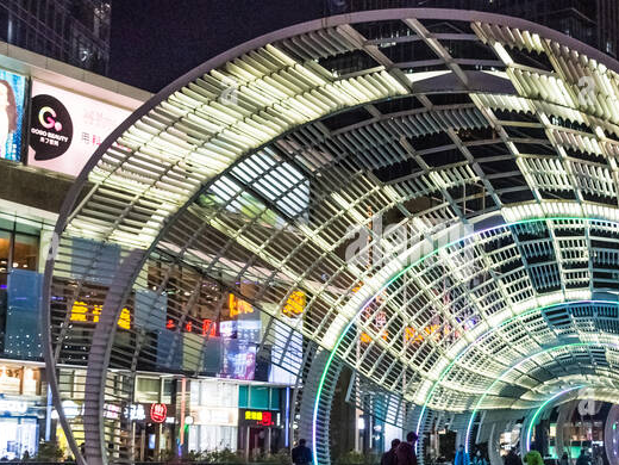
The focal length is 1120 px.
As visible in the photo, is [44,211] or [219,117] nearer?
[219,117]

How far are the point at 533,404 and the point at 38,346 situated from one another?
2441 cm

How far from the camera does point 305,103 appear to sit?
24.1 m

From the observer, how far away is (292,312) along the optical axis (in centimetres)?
3259

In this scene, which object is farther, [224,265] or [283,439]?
[283,439]

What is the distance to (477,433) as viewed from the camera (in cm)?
5022

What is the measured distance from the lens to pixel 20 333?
47.3 metres

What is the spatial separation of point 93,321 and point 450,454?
64.2 ft

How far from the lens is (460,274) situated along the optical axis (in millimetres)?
35383

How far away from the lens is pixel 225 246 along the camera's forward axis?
28698mm

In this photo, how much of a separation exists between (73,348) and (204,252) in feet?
13.7

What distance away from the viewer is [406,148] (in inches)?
1078

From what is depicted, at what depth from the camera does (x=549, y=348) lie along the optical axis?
46.3m

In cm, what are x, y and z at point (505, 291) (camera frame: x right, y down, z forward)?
(663, 199, 3732)

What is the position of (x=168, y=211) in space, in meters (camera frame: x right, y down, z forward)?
(-3.23, -0.46, 26.27)

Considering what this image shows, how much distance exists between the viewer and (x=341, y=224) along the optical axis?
30.7m

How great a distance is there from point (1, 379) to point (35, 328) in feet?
8.59

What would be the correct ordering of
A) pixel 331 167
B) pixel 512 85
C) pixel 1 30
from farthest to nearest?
pixel 1 30 → pixel 331 167 → pixel 512 85

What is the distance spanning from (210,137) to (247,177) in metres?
2.25

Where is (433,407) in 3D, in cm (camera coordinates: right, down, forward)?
(482, 675, 4268)

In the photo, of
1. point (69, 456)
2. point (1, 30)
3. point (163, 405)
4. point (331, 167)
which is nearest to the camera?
point (331, 167)

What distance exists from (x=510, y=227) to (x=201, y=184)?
10.6 meters

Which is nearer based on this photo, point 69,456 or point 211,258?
point 211,258
